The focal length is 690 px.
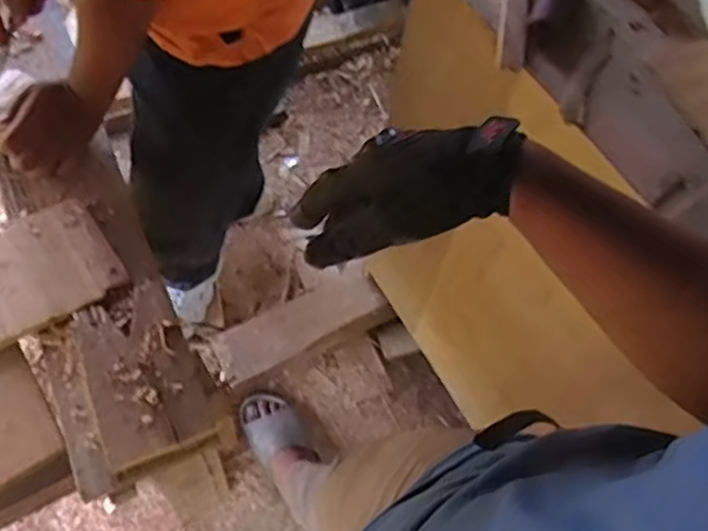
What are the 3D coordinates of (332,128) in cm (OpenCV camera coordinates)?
(-5.9, -37.2, 184.7)

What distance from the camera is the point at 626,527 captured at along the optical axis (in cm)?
29.1

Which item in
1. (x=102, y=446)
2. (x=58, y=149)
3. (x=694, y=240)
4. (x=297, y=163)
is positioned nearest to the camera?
(x=694, y=240)

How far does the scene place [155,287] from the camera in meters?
0.85

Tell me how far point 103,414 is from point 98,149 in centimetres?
39.0

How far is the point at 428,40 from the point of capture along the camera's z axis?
2.692 feet

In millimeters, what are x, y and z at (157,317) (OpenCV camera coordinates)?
(-235, 62, 824)

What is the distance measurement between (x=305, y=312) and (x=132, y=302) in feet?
2.24

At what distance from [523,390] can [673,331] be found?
0.62 m

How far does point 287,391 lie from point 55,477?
0.75 m

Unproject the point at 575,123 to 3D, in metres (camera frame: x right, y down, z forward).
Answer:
(0.220, -0.141, 0.682)

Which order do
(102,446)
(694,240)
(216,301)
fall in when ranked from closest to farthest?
(694,240) → (102,446) → (216,301)

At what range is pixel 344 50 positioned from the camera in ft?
6.16

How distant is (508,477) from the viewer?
0.44 meters

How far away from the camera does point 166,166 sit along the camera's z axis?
109.7 cm

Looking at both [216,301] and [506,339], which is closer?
[506,339]

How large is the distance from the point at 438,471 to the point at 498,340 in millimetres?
482

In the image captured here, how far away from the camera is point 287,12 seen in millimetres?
910

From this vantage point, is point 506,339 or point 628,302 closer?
point 628,302

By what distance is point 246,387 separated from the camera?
4.799 ft

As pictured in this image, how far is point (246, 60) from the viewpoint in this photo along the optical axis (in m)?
0.91

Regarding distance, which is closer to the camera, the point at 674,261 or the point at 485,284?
the point at 674,261

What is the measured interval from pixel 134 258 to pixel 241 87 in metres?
0.30
